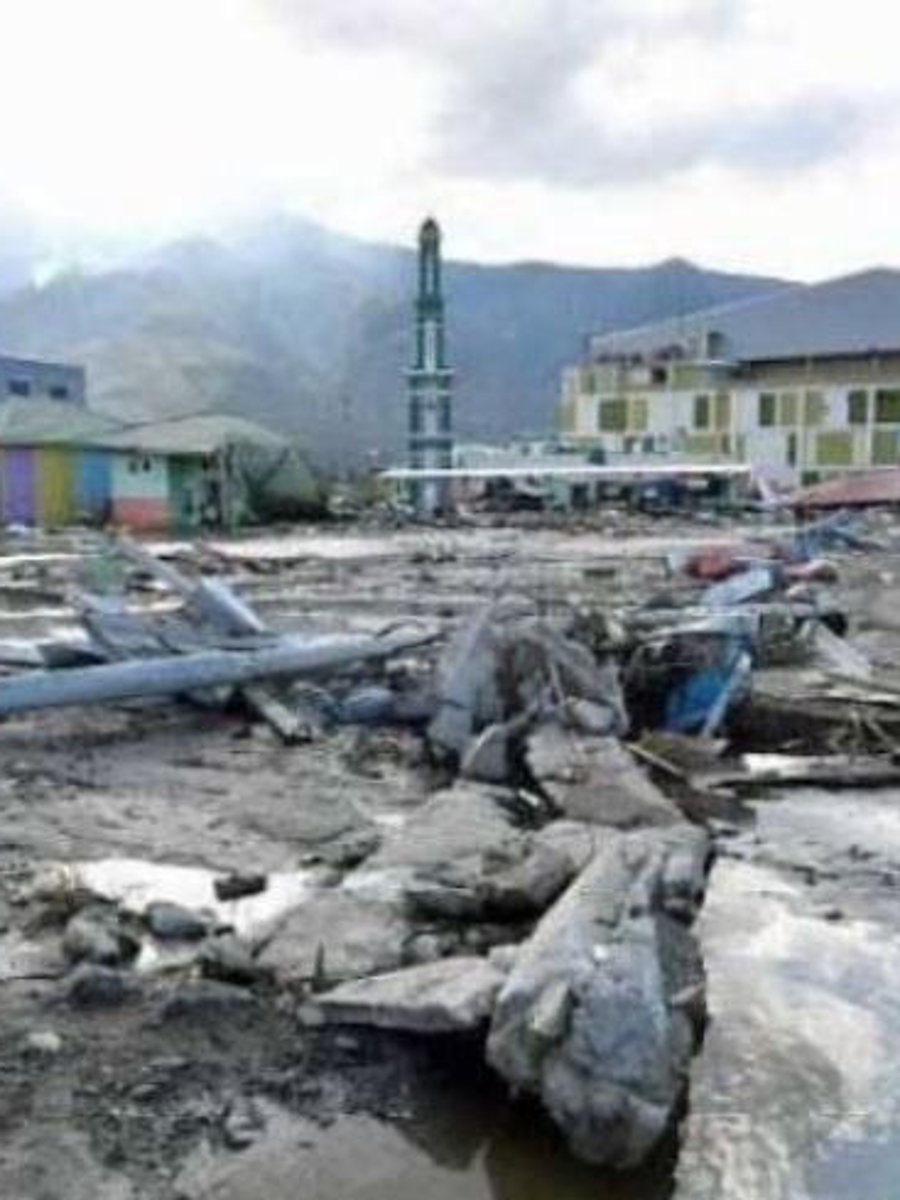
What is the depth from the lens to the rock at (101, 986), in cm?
495.7
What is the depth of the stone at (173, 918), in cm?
577.7
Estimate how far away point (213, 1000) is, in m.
4.90
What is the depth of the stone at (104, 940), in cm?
543.8
